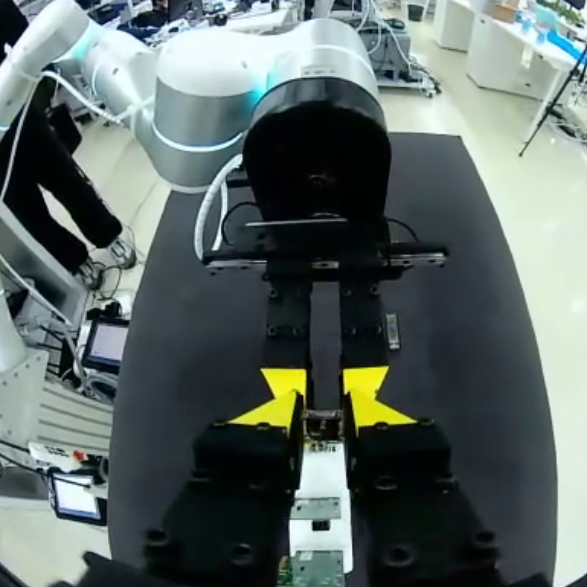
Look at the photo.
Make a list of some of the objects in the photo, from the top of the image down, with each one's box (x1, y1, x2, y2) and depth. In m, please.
1. white cabinet: [467, 14, 555, 99]; 2.170 m
2. black tablet: [81, 317, 130, 375]; 0.855 m

